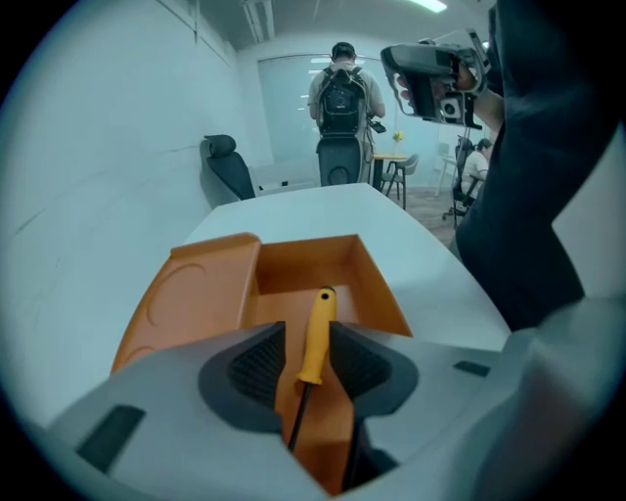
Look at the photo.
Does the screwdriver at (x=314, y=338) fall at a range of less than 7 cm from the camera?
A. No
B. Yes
A.
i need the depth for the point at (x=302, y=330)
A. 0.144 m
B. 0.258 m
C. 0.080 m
A.
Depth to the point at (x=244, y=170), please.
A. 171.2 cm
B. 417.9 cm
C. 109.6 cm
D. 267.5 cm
C.
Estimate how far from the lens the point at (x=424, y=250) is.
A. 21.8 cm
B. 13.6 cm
A.
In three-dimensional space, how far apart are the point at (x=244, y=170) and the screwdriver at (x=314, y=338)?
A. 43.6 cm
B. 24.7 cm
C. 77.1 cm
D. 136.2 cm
D.
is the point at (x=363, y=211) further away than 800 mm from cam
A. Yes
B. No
B.
